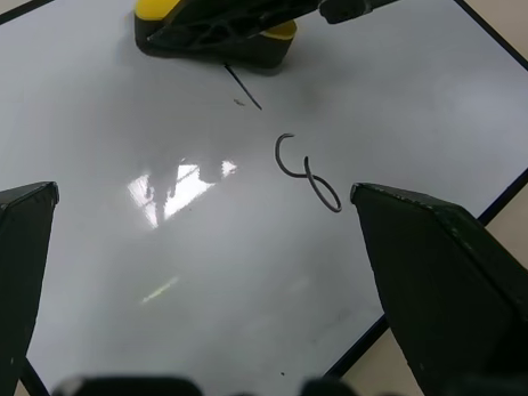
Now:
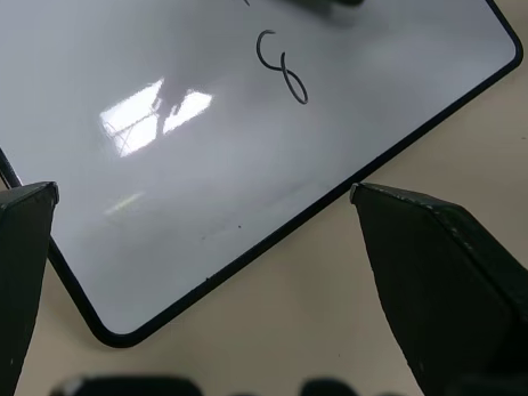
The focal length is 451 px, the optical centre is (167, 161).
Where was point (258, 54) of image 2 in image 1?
[278, 161]
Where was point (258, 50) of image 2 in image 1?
[277, 158]
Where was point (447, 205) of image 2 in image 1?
on the gripper
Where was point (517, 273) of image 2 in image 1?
on the gripper
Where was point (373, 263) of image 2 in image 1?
on the gripper
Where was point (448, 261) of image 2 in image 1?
on the gripper
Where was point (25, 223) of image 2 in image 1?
on the gripper
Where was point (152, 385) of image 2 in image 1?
on the gripper
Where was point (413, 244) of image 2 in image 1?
on the gripper
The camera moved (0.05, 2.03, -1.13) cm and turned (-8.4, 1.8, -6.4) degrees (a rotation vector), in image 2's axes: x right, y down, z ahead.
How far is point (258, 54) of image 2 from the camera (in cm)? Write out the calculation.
Match in image 1: (278, 161)
Lens distortion: small
Corrected for the turn = (278, 161) rotated by (8.4, -1.8, 6.4) degrees = (267, 106)
Shift in y = 106 - 54 = 52 px
Pixels from centre = 106 - 161 = -55 px
Depth = (focal length × move down - pixels from centre × move ahead) / shift = (451 × 2.03 - (-55) × (-1.13)) / 52 = (915.53 - 62.15) / 52 = 853.38 / 52 = 16.4 cm
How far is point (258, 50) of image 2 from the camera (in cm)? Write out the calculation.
Match in image 1: (277, 158)
Lens distortion: small
Corrected for the turn = (277, 158) rotated by (8.4, -1.8, 6.4) degrees = (266, 103)
Shift in y = 103 - 50 = 53 px
Pixels from centre = 103 - 161 = -58 px
Depth = (focal length × move down - pixels from centre × move ahead) / shift = (451 × 2.03 - (-58) × (-1.13)) / 53 = (915.53 - 65.54) / 53 = 849.99 / 53 = 16.0 cm
